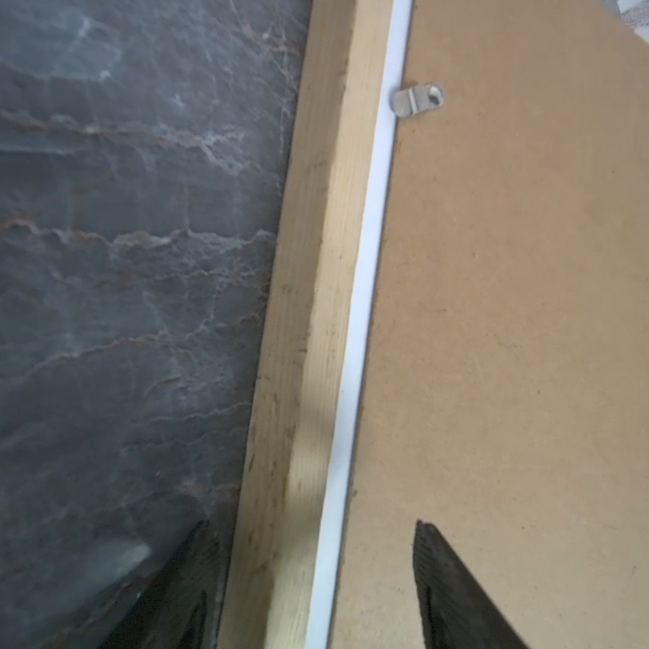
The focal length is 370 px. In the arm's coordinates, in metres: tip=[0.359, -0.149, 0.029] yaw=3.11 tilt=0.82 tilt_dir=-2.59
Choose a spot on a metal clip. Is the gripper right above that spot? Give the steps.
Metal clip: pixel (417, 99)
Where the gripper would land: (309, 540)
Offset right in the image ~ 0.044 m
Offset up in the image ~ 0.116 m
Image right, in the arm's axes = (cos(yaw), sin(yaw)) = (cos(3.11), sin(3.11)) = (-1.000, 0.032)
Image up, in the arm's axes = (-sin(yaw), cos(yaw)) = (-0.032, -1.000)
Move = offset right * image right + offset up * image up = 0.044 * (-1.000, 0.032) + 0.116 * (-0.032, -1.000) = (-0.048, -0.115) m
Target = tip + move = (0.359, -0.149) + (-0.048, -0.115) = (0.311, -0.264) m
Length of the move = sqrt((-0.048)**2 + (-0.115)**2) = 0.125 m
Lined up (within 0.02 m)? 0.125 >= 0.02, so no
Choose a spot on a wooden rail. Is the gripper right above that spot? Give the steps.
Wooden rail: pixel (300, 344)
Where the gripper would land: (309, 540)
Offset right in the image ~ 0.000 m
Offset up in the image ~ 0.047 m
Image right, in the arm's axes = (cos(yaw), sin(yaw)) = (cos(3.11), sin(3.11)) = (-1.000, 0.032)
Image up, in the arm's axes = (-sin(yaw), cos(yaw)) = (-0.032, -1.000)
Move = offset right * image right + offset up * image up = 0.000 * (-1.000, 0.032) + 0.047 * (-0.032, -1.000) = (-0.002, -0.047) m
Target = tip + move = (0.359, -0.149) + (-0.002, -0.047) = (0.357, -0.196) m
Length of the move = sqrt((-0.002)**2 + (-0.047)**2) = 0.047 m
Lined up (within 0.02 m)? 0.047 >= 0.02, so no
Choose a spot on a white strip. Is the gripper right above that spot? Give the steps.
White strip: pixel (357, 344)
Where the gripper would land: (309, 540)
Offset right in the image ~ 0.029 m
Offset up in the image ~ 0.045 m
Image right, in the arm's axes = (cos(yaw), sin(yaw)) = (cos(3.11), sin(3.11)) = (-1.000, 0.032)
Image up, in the arm's axes = (-sin(yaw), cos(yaw)) = (-0.032, -1.000)
Move = offset right * image right + offset up * image up = 0.029 * (-1.000, 0.032) + 0.045 * (-0.032, -1.000) = (-0.030, -0.044) m
Target = tip + move = (0.359, -0.149) + (-0.030, -0.044) = (0.329, -0.193) m
Length of the move = sqrt((-0.030)**2 + (-0.044)**2) = 0.053 m
Lined up (within 0.02 m)? 0.053 >= 0.02, so no
